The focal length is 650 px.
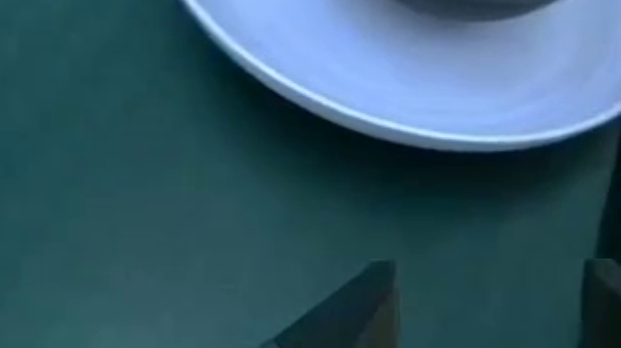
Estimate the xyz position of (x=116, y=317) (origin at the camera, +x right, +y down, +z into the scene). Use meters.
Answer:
(-0.064, 0.049, 0.235)

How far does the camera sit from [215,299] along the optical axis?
0.240m

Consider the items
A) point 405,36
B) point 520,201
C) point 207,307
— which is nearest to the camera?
point 207,307

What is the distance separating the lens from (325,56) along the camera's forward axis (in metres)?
0.296

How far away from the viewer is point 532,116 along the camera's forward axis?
271 millimetres

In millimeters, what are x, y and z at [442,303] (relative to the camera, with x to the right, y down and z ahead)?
(51, 50, 243)

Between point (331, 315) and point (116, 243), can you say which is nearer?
point (331, 315)

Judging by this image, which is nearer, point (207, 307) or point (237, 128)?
point (207, 307)

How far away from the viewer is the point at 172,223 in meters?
0.254

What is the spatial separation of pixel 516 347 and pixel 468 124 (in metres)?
0.097

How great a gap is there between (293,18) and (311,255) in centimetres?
11.7

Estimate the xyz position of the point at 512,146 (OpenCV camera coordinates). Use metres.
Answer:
(0.076, -0.011, 0.235)

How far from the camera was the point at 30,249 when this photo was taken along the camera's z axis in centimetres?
24.6

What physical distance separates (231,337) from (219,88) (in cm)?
10.9

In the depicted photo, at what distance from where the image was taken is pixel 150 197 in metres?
0.259

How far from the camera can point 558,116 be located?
270 mm

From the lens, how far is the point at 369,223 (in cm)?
25.9

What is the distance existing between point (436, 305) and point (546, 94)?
4.51 inches

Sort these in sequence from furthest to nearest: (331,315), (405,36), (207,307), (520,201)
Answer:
(405,36) > (520,201) > (207,307) > (331,315)

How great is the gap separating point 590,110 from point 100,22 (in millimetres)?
216

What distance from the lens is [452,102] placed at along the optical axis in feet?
0.941

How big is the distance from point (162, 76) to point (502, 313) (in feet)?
0.563

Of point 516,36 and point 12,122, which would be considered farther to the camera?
point 516,36
